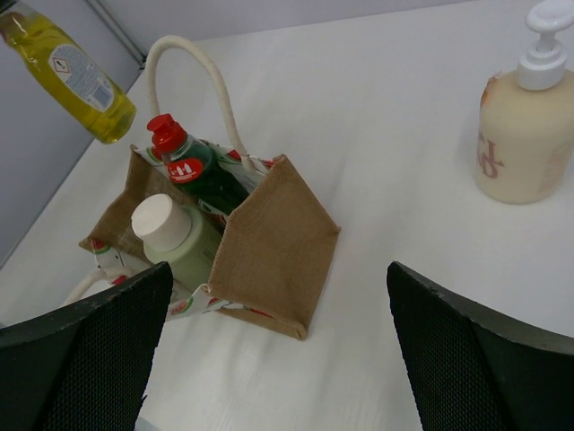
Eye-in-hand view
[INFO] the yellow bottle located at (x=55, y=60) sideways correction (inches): left by 10.0
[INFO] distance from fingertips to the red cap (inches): 8.6
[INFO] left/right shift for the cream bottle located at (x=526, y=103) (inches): right by 7.5
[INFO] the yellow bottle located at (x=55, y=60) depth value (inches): 15.3
